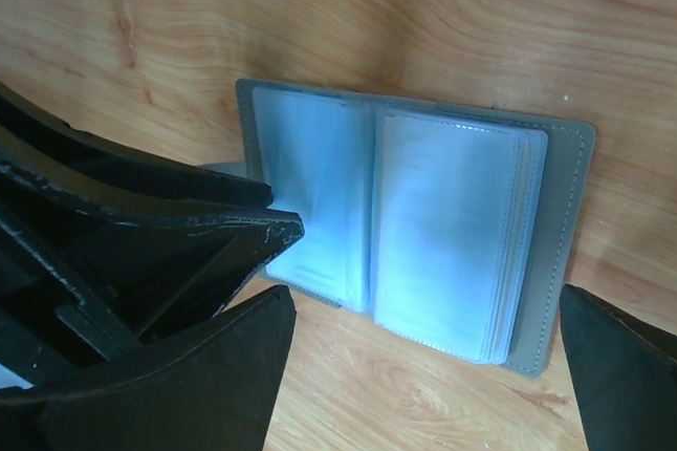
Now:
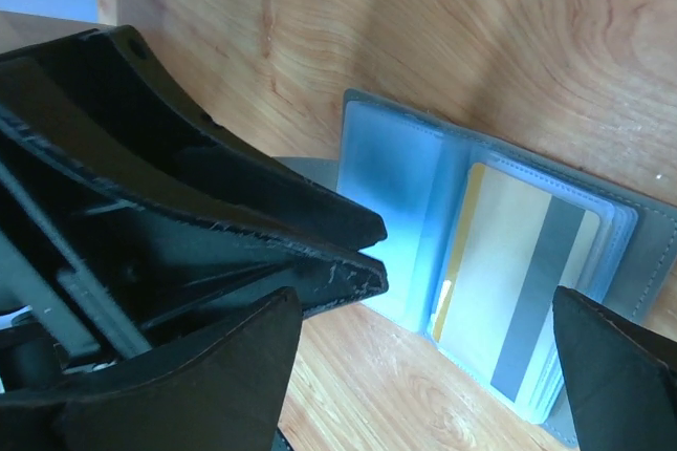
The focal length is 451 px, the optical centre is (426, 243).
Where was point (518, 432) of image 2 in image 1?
[487, 382]
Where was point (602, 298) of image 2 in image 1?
[533, 221]
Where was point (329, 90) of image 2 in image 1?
[215, 88]
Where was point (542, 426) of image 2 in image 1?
[505, 366]
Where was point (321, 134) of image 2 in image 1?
[215, 137]
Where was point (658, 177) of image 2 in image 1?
[565, 99]
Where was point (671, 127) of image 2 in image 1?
[566, 49]
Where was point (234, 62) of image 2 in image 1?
[93, 80]
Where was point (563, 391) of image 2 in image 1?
[522, 327]
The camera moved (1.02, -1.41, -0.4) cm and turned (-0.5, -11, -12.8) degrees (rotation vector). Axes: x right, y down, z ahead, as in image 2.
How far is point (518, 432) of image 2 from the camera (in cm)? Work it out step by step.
Same point in image 1: (487, 382)
Lens distortion: small
Without the rotation = (487, 382) rotated by (0.5, 11, 12.8) degrees = (544, 403)
Shift in y = 403 - 432 = -29 px
Pixels from centre = 403 - 243 = 160 px
Depth = (focal length * move down - pixels from centre * move ahead) / shift = (451 * (-1.41) - 160 * (-0.4)) / (-29) = (-635.91 - (-64)) / (-29) = -571.91 / (-29) = 19.7 cm
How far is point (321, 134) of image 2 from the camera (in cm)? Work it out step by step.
Same point in image 1: (215, 137)
Lens distortion: small
Without the rotation = (215, 137) rotated by (0.5, 11, 12.8) degrees = (339, 107)
Shift in y = 107 - 134 = -27 px
Pixels from centre = 107 - 243 = -136 px
Depth = (focal length * move down - pixels from centre * move ahead) / shift = (451 * (-1.41) - (-136) * (-0.4)) / (-27) = (-635.91 - 54.4) / (-27) = -690.31 / (-27) = 25.6 cm
